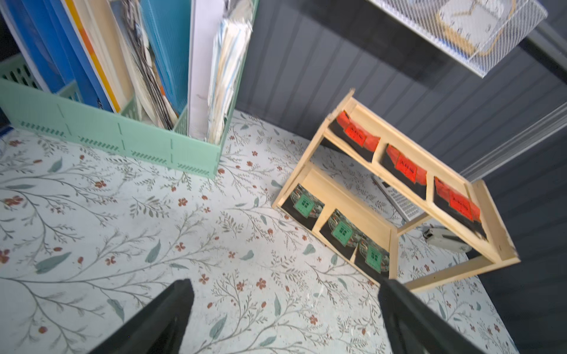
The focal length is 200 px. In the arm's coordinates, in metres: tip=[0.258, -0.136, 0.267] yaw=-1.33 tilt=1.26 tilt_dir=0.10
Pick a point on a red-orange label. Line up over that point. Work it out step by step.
Red-orange label: at (406, 166)
Spot straight below the gripper: (204, 347)
Error right in the picture ≈ 0.230 m
Error up in the picture ≈ 0.204 m
Picture right, in the arm's axes = (cos(yaw), sin(yaw)) = (cos(-1.33), sin(-1.33)) = (0.238, -0.971)
Picture up, in the arm's axes = (-sin(yaw), cos(yaw)) = (0.971, 0.238)
Move = error right × picture right + error up × picture up = 0.230 × (0.238, -0.971) + 0.204 × (0.971, 0.238) = (0.253, -0.175) m
Goal = tip + move = (0.258, -0.136) + (0.253, -0.175) = (0.511, -0.311) m
Distance to move = √(0.253² + (-0.175)²) = 0.308 m
Lined up already (within 0.02 m)? 0.308 ≥ 0.02, so no
